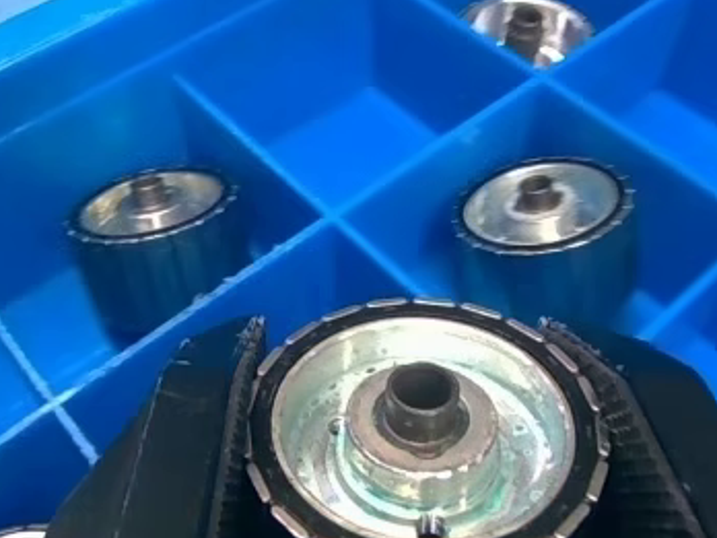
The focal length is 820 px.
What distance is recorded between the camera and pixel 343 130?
0.208 meters

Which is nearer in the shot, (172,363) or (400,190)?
(172,363)

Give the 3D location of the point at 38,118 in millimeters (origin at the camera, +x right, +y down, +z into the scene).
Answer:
(-61, -29, 150)

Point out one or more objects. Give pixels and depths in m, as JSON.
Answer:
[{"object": "metal roller", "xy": [429, 471], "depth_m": 0.073}]

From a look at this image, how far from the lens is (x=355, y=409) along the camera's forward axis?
0.254 ft

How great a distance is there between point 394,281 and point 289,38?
6.8 centimetres

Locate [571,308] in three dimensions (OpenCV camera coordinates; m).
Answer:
(0.041, 0.008, 0.161)

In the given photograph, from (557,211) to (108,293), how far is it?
3.54 inches

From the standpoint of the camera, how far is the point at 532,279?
0.518ft

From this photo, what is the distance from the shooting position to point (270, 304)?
0.150 m

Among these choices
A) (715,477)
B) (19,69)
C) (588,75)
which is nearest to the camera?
(715,477)

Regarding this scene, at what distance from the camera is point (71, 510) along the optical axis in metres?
0.065

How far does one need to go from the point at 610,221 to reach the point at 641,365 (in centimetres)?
7.8

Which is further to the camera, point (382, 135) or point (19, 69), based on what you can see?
point (382, 135)

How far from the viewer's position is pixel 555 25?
0.198 metres

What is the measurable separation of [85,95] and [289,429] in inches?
3.97

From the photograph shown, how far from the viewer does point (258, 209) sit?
0.168 m

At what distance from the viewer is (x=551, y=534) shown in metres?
0.071
